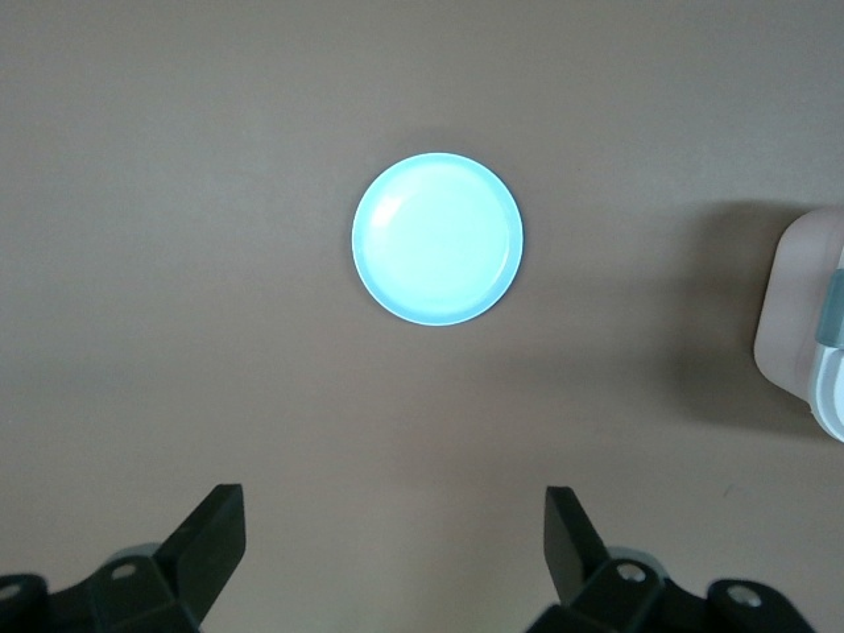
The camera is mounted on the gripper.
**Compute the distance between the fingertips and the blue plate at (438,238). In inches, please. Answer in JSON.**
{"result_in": 16.9}

